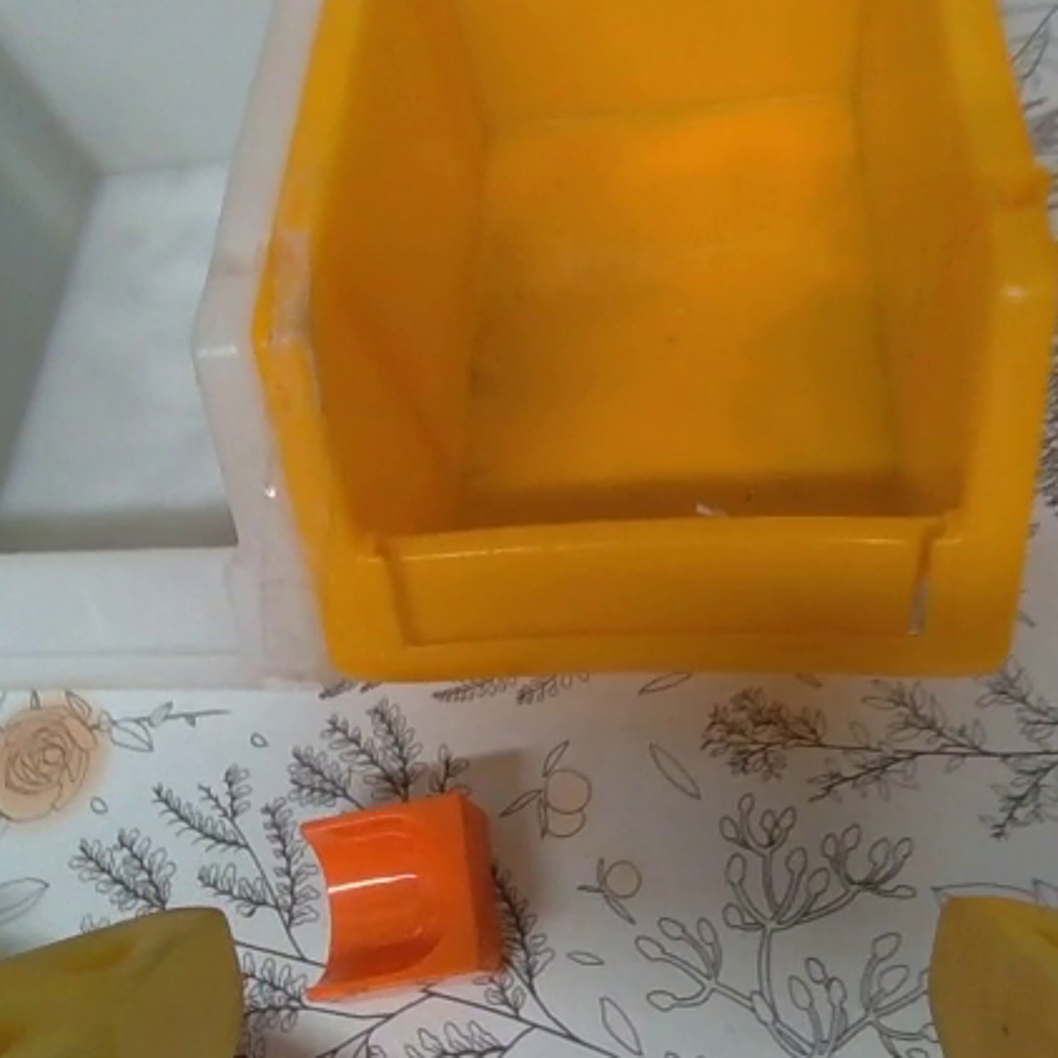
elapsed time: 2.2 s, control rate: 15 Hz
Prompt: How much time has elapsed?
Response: The elapsed time is 2.2 s.

Prompt: Width across the orange lego seen at column 412, row 893, please.
Response: Approximately 1.2 inches

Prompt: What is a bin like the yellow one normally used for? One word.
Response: Storage

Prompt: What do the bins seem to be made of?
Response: Molded plastic

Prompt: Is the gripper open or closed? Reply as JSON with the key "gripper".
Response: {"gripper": "open"}

